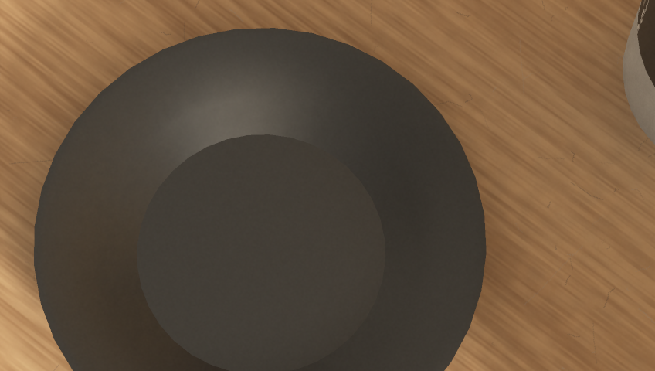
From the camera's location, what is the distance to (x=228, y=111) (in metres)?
0.792

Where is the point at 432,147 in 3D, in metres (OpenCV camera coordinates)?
(0.035, -0.013, 0.779)

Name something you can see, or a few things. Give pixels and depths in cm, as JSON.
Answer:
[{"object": "plate", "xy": [259, 216], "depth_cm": 78.6}]

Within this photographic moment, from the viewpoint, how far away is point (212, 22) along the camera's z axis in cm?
81.0

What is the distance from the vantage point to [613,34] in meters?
0.809

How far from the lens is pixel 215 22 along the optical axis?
81.0 cm

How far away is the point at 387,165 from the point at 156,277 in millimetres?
86

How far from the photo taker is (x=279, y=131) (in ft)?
2.604

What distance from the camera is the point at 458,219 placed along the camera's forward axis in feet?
2.533

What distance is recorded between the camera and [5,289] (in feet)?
2.567

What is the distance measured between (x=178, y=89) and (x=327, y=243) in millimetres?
73

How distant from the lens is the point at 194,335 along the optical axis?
77.4cm

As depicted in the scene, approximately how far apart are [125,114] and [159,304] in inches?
2.58

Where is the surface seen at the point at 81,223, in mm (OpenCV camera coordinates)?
(-82, 13, 775)

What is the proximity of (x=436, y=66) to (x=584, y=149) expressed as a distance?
5.8cm
